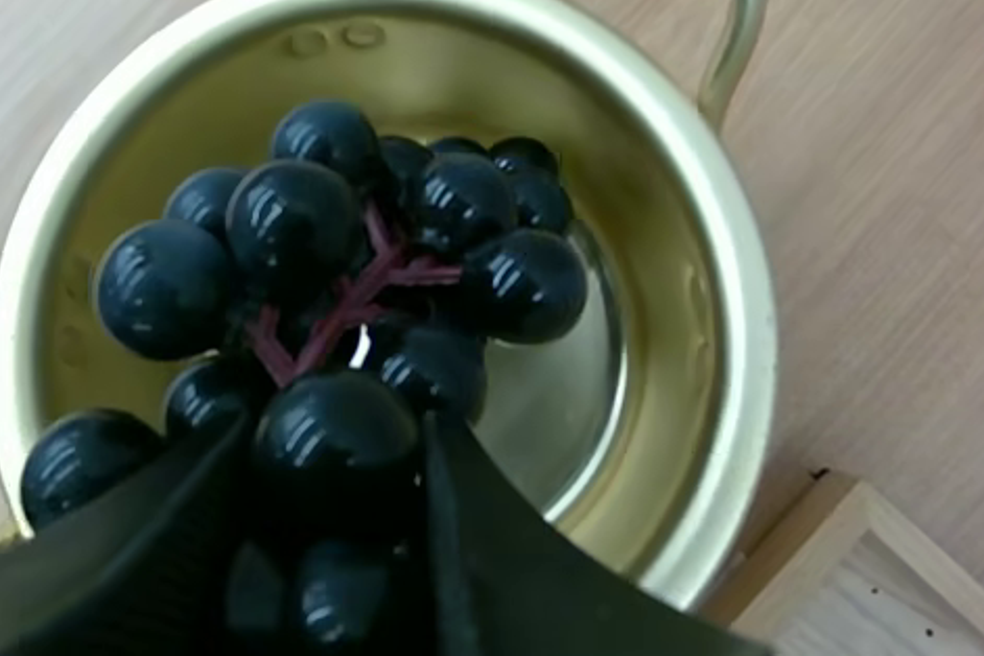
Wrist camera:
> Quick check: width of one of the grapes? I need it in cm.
2.1
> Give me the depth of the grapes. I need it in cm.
12.4
